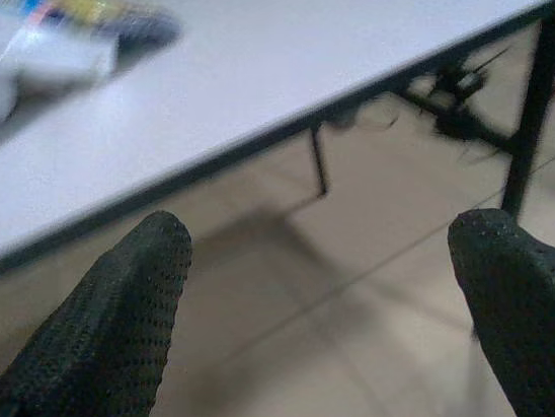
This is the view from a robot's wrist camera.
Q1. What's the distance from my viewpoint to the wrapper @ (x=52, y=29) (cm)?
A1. 29.7 centimeters.

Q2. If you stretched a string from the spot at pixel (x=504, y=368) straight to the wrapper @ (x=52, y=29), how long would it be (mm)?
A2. 342 millimeters.

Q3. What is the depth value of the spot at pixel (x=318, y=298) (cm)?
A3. 99.2 centimeters.

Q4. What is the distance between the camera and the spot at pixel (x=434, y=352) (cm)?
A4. 84.2 centimeters.

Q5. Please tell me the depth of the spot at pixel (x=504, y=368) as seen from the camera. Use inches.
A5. 3.0 inches.

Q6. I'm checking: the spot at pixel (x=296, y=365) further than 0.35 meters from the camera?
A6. Yes.

